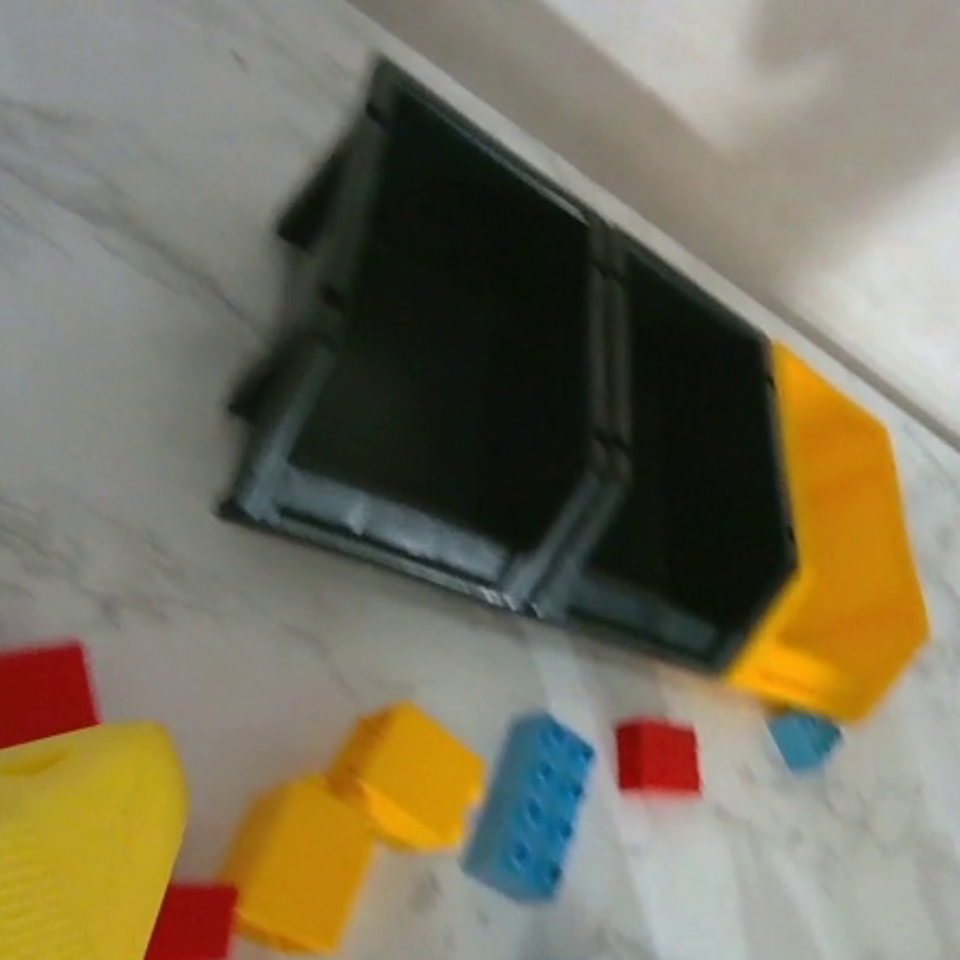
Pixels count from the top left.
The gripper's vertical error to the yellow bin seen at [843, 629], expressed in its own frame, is 232 mm down.
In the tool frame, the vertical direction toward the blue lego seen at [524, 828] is down.
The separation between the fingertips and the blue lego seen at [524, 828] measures 225 mm.
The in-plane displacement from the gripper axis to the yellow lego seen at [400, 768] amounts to 59 mm to the left and 130 mm down.
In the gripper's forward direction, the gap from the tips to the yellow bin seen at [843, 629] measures 328 mm.
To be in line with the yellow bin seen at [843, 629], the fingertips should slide 150 mm to the right.
